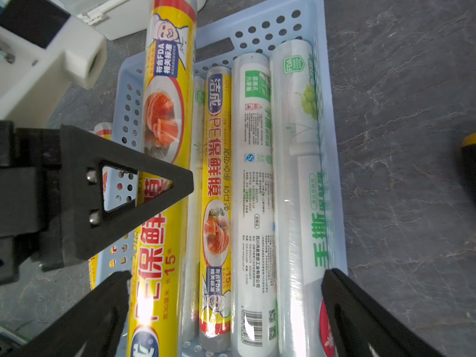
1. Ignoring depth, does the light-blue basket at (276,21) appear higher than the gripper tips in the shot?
Yes
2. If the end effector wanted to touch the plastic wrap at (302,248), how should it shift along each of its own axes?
7.1 cm right / 5.1 cm down / 7.4 cm forward
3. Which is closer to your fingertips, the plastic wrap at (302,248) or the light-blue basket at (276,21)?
The plastic wrap
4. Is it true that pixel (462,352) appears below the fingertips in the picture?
Yes
